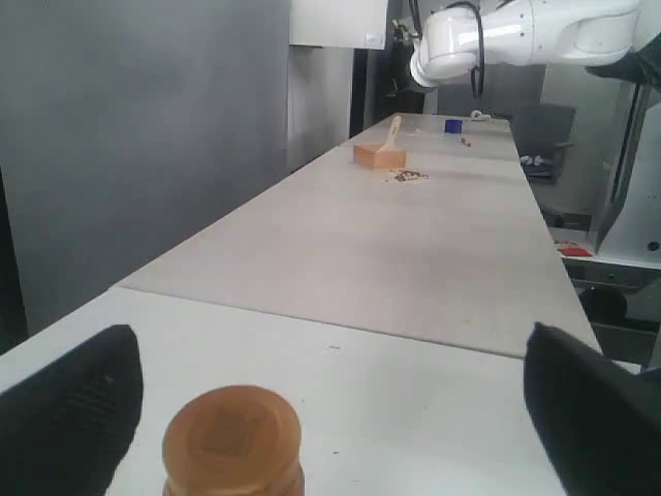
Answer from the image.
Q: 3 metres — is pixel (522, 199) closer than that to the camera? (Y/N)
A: Y
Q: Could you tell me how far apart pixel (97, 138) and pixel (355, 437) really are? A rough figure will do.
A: Straight line: 0.9 metres.
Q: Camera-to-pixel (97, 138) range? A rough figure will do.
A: Pixel (97, 138) sits about 1.1 metres away.
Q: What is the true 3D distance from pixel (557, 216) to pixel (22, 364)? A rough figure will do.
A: About 2.7 metres.
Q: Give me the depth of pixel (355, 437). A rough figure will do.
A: Depth: 0.5 metres.
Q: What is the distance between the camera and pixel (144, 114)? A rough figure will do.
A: I'd say 1.2 metres.
